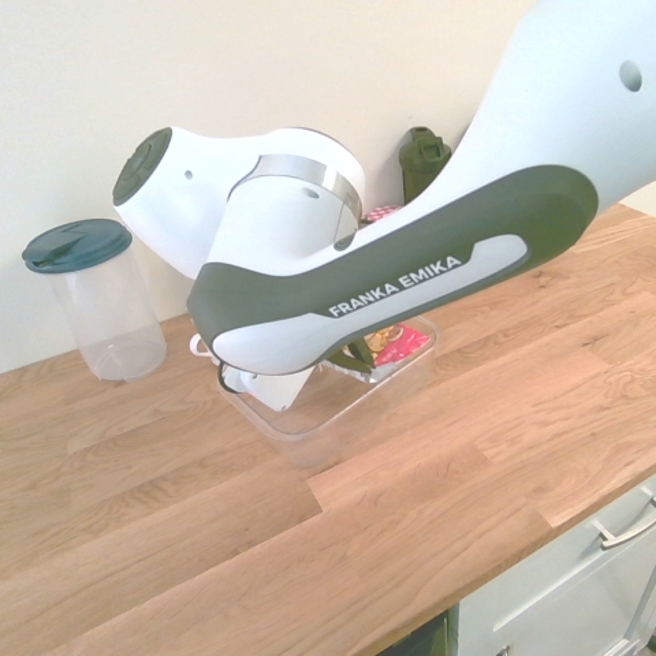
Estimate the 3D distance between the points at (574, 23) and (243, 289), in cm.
21.2
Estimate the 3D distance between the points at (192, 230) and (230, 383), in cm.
16.6
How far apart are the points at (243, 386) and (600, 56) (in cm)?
39.8
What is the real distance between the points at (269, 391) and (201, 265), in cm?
15.6
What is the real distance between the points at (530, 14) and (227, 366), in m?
0.370
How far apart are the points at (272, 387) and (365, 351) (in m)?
0.138
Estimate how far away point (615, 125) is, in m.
0.232
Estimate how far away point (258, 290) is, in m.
0.310
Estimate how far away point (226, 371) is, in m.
0.493
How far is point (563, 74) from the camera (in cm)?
23.1
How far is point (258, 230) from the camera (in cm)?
33.5
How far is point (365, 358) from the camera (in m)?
0.630
